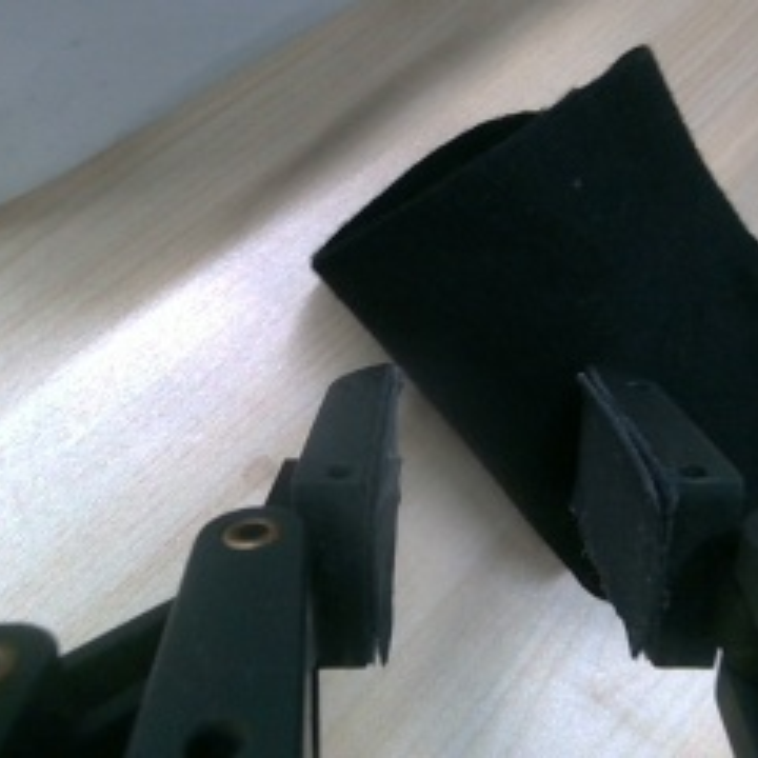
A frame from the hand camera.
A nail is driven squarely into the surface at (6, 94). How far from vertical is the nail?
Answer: 85 degrees.
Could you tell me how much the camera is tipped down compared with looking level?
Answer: 73 degrees.
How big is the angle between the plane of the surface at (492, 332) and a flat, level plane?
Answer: 60 degrees.
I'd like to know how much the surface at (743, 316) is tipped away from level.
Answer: 11 degrees.
